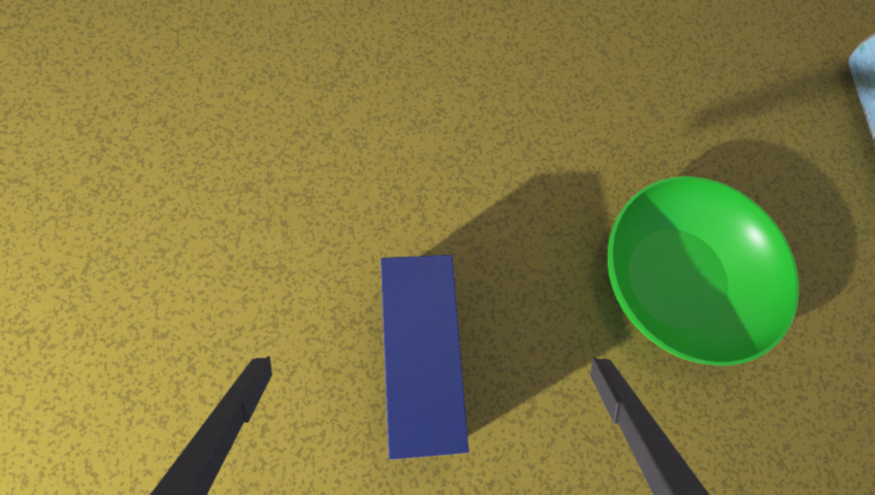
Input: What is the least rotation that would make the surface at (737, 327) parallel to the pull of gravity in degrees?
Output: 49°
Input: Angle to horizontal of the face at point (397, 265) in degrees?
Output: 0°
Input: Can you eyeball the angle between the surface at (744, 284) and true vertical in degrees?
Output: 52°
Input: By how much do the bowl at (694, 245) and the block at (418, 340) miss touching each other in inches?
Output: 3.3 inches
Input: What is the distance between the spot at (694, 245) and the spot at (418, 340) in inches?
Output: 7.1 inches
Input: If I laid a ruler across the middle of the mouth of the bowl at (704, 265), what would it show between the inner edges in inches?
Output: 3.9 inches
